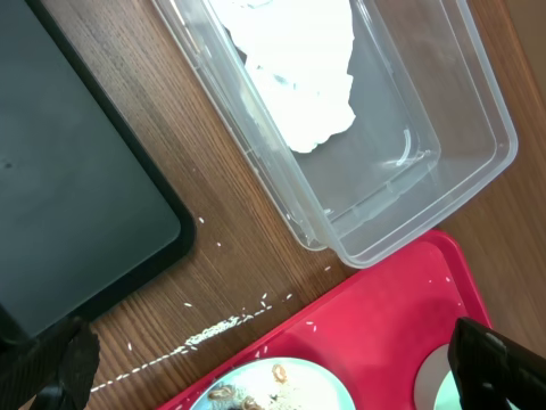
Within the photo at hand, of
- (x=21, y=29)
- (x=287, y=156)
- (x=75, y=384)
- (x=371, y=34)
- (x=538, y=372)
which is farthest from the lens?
(x=371, y=34)

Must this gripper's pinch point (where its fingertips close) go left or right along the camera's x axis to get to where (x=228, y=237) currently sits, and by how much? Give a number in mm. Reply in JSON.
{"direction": "left", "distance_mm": 41}

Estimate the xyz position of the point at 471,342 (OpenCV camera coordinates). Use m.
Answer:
(0.046, 0.032, 0.085)

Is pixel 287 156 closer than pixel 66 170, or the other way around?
pixel 287 156

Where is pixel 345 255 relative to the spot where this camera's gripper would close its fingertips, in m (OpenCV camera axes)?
(0.051, 0.001, 0.162)

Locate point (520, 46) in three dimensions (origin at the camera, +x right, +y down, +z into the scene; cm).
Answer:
(29.2, -18.7, 43.0)

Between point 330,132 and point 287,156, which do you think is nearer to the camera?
point 287,156

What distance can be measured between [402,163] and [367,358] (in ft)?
0.687

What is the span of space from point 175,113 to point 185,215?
90mm

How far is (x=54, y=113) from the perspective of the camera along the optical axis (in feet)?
0.960

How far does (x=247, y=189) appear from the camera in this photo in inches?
13.55

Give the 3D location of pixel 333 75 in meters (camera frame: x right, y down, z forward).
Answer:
(0.053, -0.112, 0.320)

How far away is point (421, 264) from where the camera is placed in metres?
0.404

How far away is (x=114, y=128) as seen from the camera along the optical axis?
0.305 m

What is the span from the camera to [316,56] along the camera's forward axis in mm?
317

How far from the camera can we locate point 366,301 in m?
0.387

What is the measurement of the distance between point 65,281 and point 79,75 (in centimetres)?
16.8

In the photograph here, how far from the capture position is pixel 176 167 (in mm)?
325

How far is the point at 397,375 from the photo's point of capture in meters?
0.403

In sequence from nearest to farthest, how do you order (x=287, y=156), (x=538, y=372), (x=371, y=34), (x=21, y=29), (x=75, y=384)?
(x=538, y=372)
(x=75, y=384)
(x=287, y=156)
(x=21, y=29)
(x=371, y=34)

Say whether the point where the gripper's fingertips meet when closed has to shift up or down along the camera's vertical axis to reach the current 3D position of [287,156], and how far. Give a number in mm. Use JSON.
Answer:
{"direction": "up", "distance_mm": 66}

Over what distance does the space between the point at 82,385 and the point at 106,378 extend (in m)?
0.268

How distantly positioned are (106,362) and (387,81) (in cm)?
37.5

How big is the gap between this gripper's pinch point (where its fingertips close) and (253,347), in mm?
275

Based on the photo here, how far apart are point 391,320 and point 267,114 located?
276mm

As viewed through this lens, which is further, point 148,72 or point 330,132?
point 330,132

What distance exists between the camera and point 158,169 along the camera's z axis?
1.038ft
